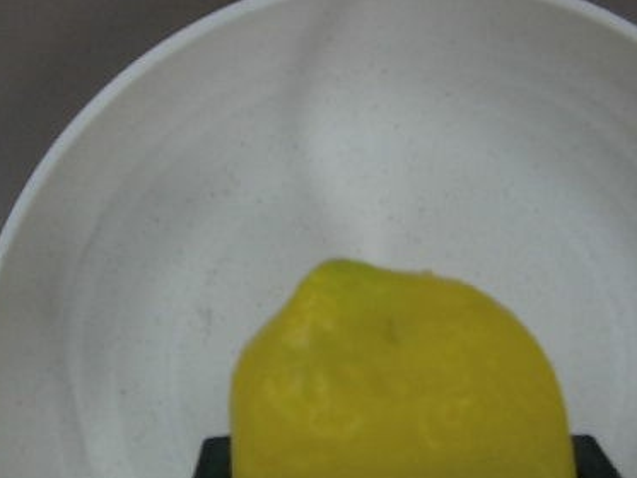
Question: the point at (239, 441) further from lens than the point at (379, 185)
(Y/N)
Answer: N

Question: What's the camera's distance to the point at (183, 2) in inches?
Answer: about 7.5 in

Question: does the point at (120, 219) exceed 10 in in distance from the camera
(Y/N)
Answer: N

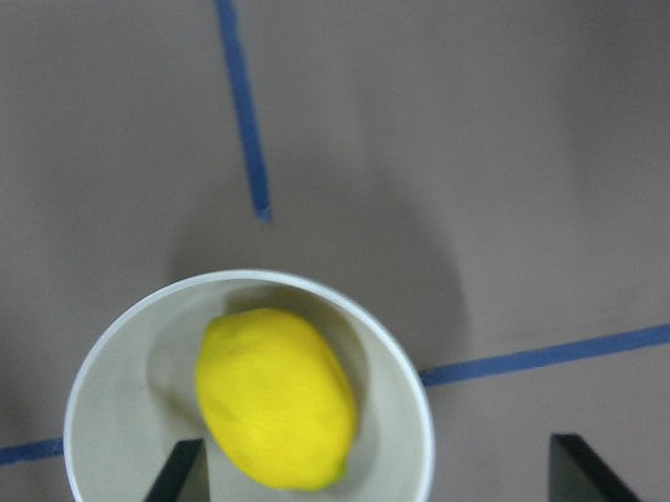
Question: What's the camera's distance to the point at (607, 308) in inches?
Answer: about 12.2 in

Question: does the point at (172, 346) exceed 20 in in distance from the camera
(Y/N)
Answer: N

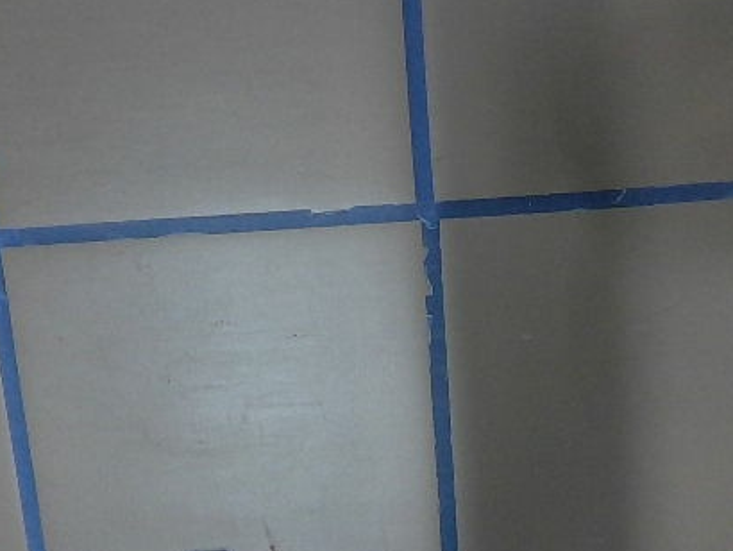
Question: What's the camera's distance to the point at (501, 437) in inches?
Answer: about 18.6 in

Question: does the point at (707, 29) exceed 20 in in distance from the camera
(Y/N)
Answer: N

